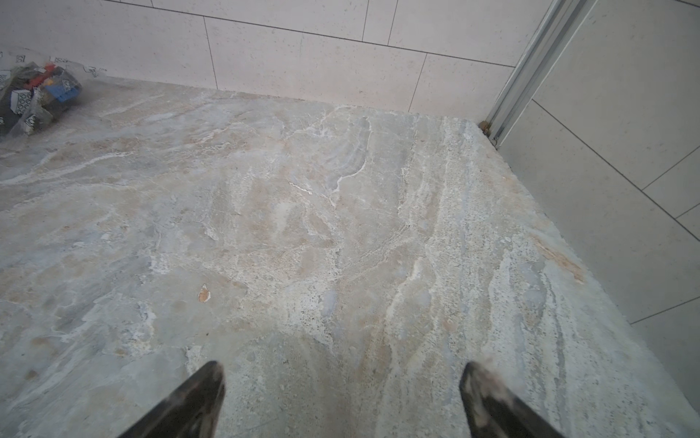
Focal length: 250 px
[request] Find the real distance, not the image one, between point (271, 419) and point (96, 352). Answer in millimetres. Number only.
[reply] 108
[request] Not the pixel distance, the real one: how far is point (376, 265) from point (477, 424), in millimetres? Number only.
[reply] 129
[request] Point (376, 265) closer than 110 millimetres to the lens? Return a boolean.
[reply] False
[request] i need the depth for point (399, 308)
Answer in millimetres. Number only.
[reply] 185
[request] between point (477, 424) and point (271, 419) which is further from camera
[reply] point (271, 419)
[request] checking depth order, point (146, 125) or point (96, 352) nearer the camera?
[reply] point (96, 352)
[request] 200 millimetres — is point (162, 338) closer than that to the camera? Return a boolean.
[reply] True
